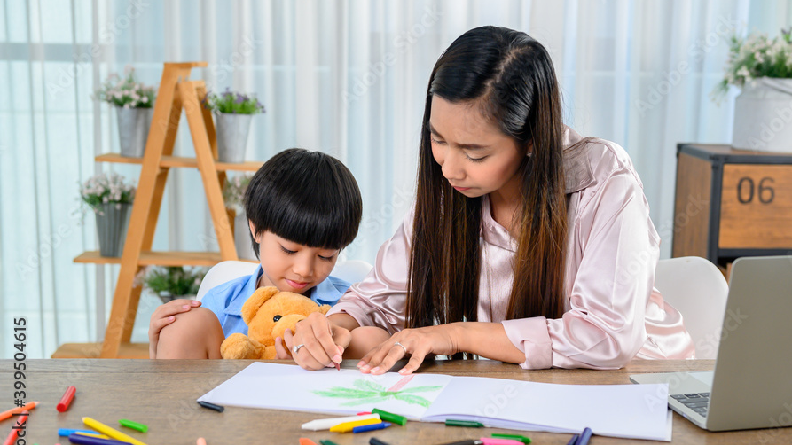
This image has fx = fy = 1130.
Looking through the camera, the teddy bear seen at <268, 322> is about 1.94 metres away.
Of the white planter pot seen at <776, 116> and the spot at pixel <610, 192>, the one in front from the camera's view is the spot at pixel <610, 192>.
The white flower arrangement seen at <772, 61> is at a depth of 3.09 metres.
